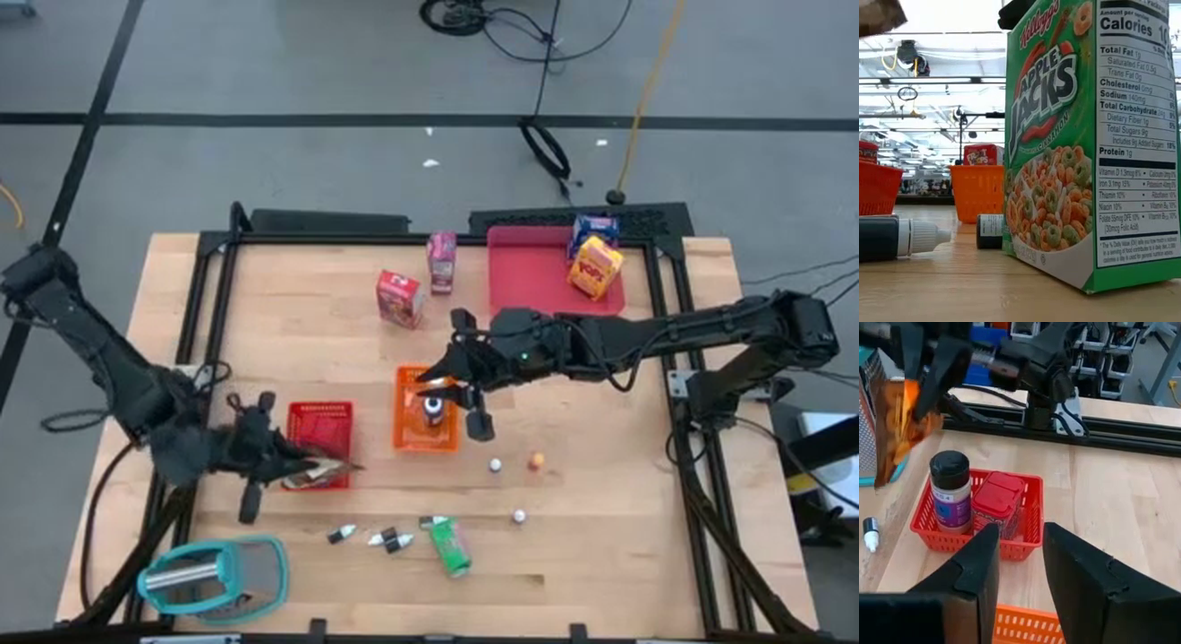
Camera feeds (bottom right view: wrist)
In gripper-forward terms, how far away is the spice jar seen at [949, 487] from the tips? 192 mm
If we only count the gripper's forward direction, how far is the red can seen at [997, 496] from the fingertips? 208 mm
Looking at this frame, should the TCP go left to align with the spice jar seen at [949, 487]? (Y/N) Y
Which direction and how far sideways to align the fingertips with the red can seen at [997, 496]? 5 mm to the left
